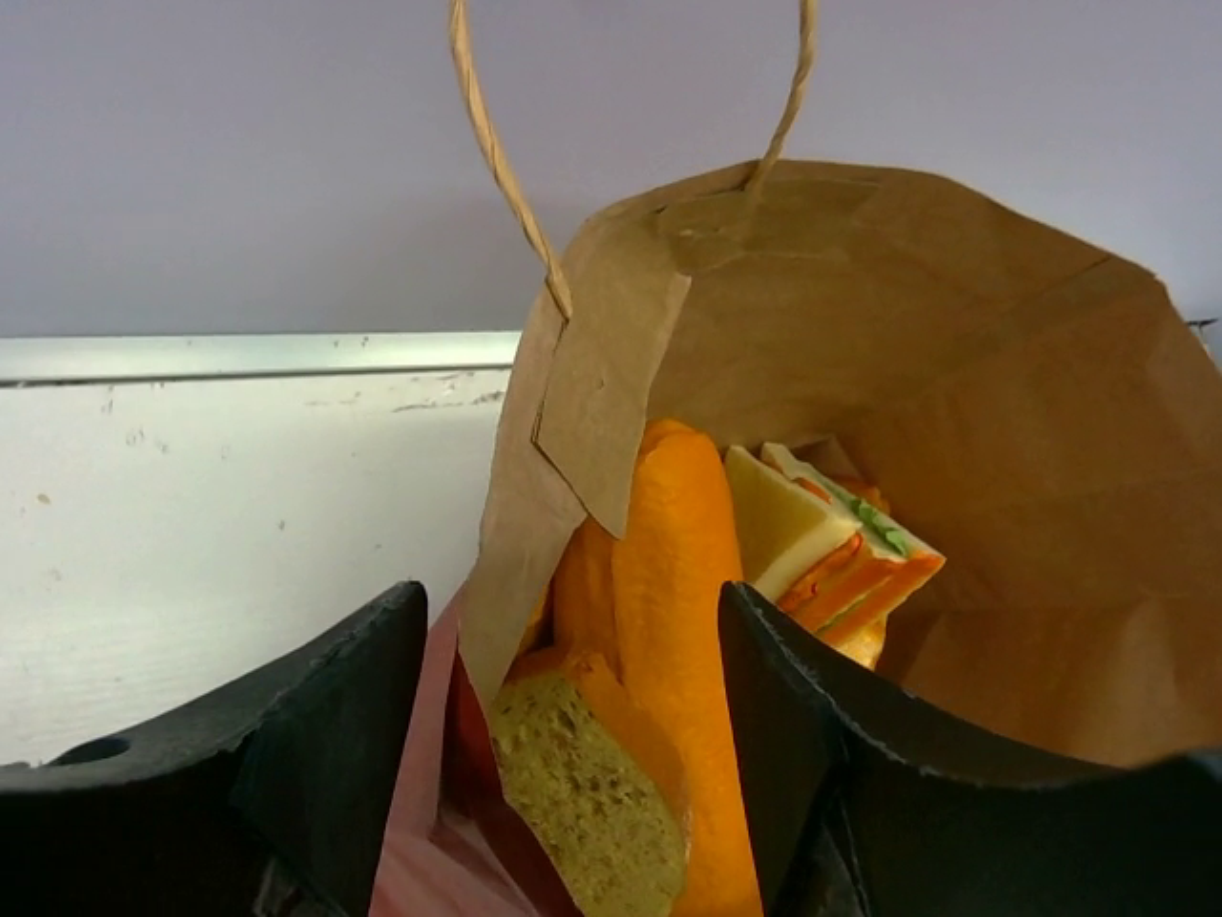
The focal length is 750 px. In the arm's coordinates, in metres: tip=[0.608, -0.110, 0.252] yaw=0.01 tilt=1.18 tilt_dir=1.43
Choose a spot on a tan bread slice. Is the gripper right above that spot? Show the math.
Tan bread slice: pixel (592, 772)
Spot straight below the gripper: (431, 657)
Gap right in the picture: about 0.027 m
Gap up in the picture: about -0.039 m
Picture right, in the arm's axes = (cos(yaw), sin(yaw)) = (cos(0.01), sin(0.01)) = (1.000, 0.010)
Picture up, in the arm's axes = (-sin(yaw), cos(yaw)) = (-0.010, 1.000)
Move = gap right * picture right + gap up * picture up = 0.027 * (1.000, 0.010) + (-0.039) * (-0.010, 1.000) = (0.027, -0.039) m
New position = tip + move = (0.608, -0.110) + (0.027, -0.039) = (0.635, -0.149) m
Distance to move = sqrt(0.027^2 + (-0.039)^2) = 0.047 m
Lined up (within 0.02 m)? 0.047 >= 0.02, so no
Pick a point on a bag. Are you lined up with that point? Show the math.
Bag: pixel (1007, 373)
Spot straight below the gripper: (431, 657)
Gap right in the picture: about 0.178 m
Gap up in the picture: about 0.095 m
Picture right, in the arm's axes = (cos(yaw), sin(yaw)) = (cos(0.01), sin(0.01)) = (1.000, 0.010)
Picture up, in the arm's axes = (-sin(yaw), cos(yaw)) = (-0.010, 1.000)
Move = gap right * picture right + gap up * picture up = 0.178 * (1.000, 0.010) + 0.095 * (-0.010, 1.000) = (0.177, 0.097) m
New position = tip + move = (0.608, -0.110) + (0.177, 0.097) = (0.785, -0.013) m
Distance to move = sqrt(0.177^2 + 0.097^2) = 0.202 m
Lined up (within 0.02 m)? 0.202 >= 0.02, so no
